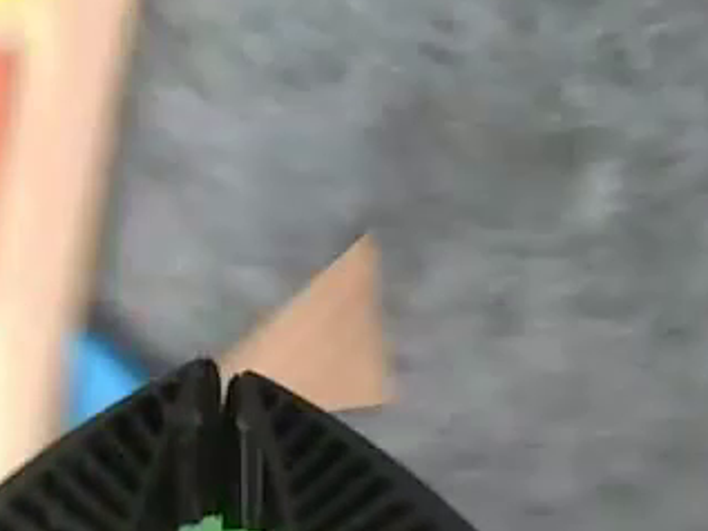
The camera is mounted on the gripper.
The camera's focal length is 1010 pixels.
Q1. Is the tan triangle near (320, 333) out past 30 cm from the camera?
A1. No

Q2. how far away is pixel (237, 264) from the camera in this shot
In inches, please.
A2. It's about 7.1 in away.

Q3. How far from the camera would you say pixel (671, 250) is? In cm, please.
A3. Depth: 18.7 cm.

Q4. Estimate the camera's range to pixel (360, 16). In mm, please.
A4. 174 mm, roughly.

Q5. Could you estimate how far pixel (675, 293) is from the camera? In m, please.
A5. That's 0.189 m.

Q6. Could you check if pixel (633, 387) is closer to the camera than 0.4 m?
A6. Yes

